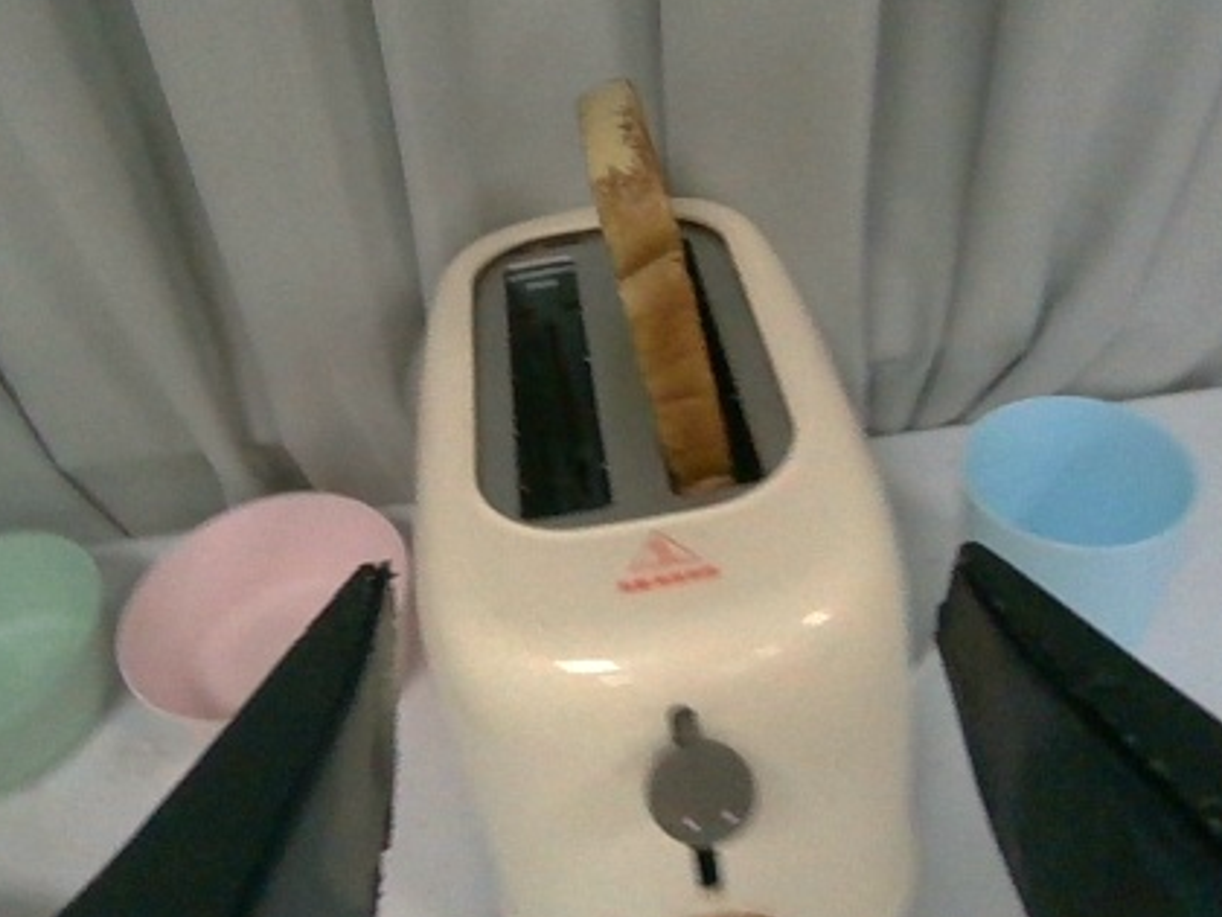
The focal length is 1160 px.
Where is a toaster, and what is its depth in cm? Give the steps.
Position in the image: (580, 767)
Edges: (420, 623), (904, 581)
Size in pixels = sqrt((904 - 420)^2 + (623 - 581)^2) = 486 px
Physical size ≈ 12.1 cm
Depth = focal length * physical size / size in pixels = 1160 * 12.1 / 486 = 28.9 cm
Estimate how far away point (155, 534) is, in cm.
54.3
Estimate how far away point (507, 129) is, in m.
0.402
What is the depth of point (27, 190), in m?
0.422
